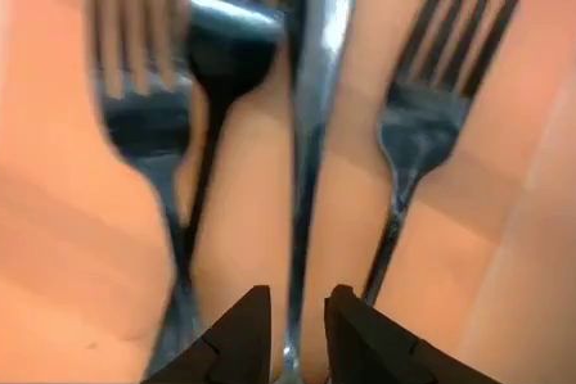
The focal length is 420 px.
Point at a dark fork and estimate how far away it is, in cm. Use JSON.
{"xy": [460, 26], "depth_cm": 12.4}
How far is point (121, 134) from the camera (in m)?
0.131
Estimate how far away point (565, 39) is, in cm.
12.5
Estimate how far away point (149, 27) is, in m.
0.124
